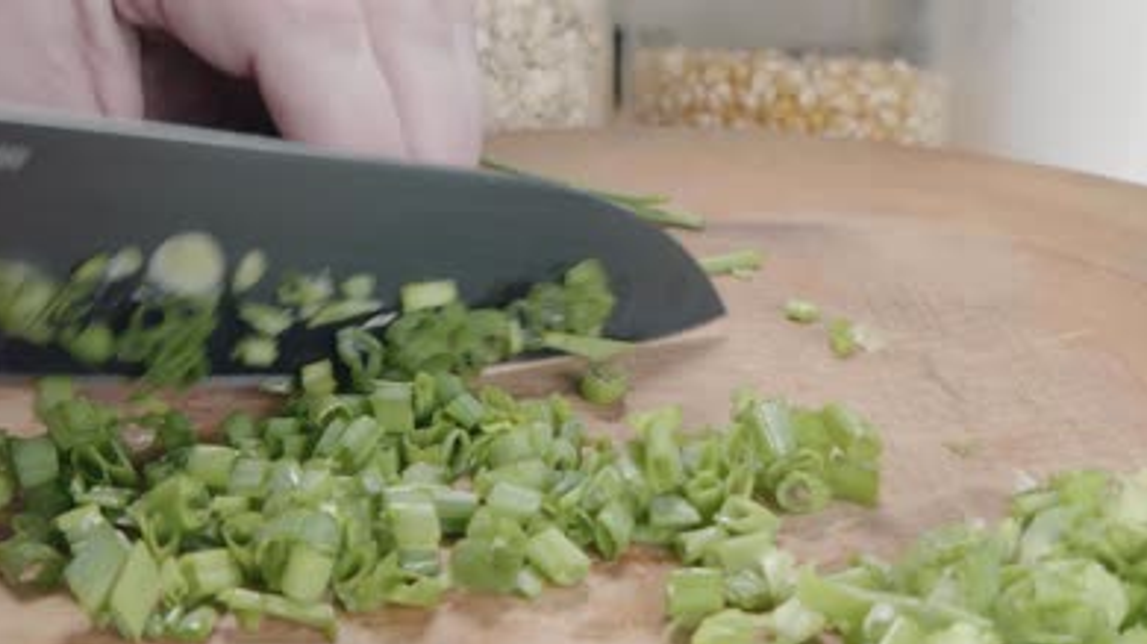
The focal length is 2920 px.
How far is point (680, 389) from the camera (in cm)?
51.7
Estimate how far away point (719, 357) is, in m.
0.531
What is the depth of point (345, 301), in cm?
49.5
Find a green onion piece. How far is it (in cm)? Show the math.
Location: (133, 592)
Edges: (124, 636), (142, 542)
Span in pixels = √((142 − 124)² + (636 − 542)²) = 96 px
Physical span ≈ 1.4 cm
Distance from the camera = focal length × physical span / span in pixels = 2920 × 1.4 / 96 = 42.6 cm
